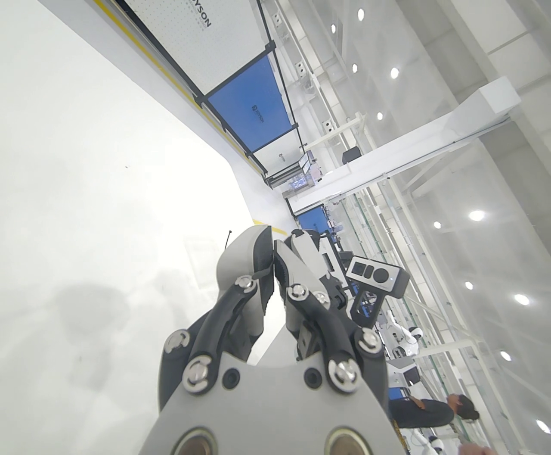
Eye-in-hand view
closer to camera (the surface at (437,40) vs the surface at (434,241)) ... the surface at (437,40)
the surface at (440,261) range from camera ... 3.76 meters
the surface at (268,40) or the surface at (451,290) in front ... the surface at (268,40)
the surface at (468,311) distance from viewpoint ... 3.47 meters
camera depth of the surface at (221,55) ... 1.76 meters
